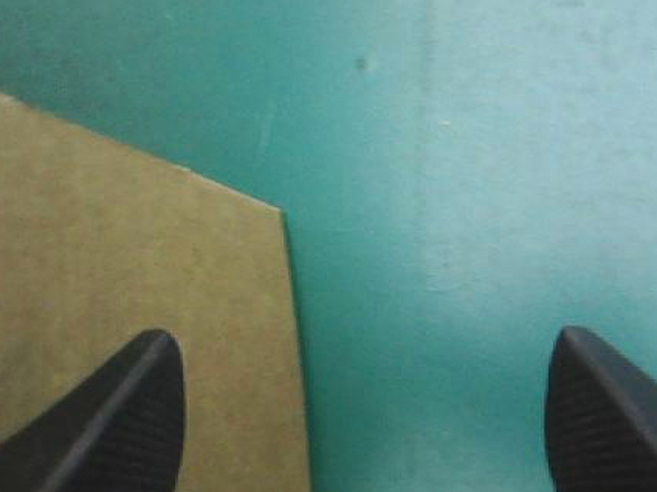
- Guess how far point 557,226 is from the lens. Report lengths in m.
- I'd estimate 0.22 m.
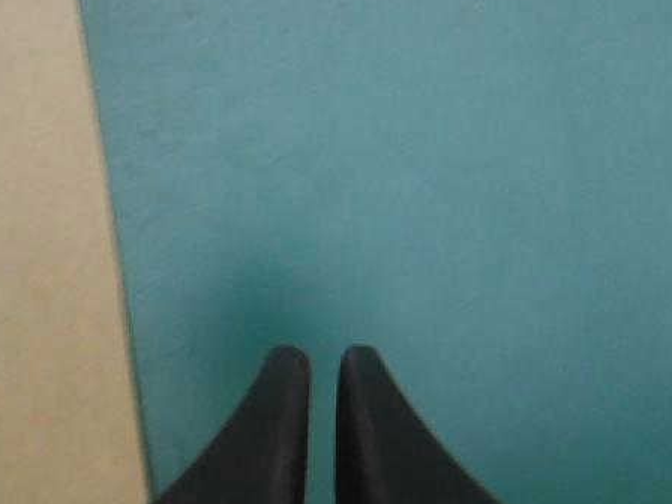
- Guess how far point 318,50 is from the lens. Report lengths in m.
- I'd estimate 0.32 m.
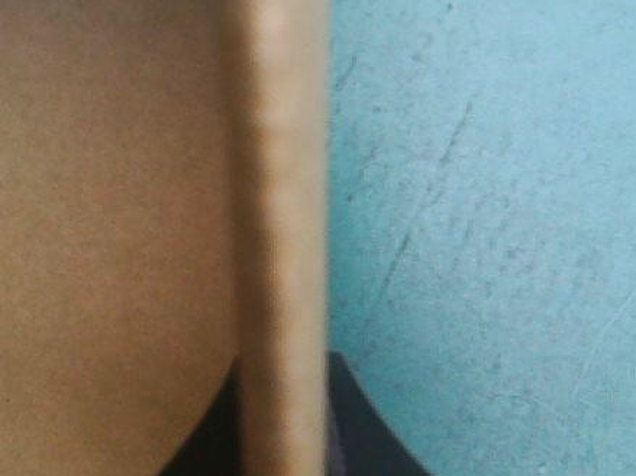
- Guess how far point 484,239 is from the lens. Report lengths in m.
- I'd estimate 0.27 m.
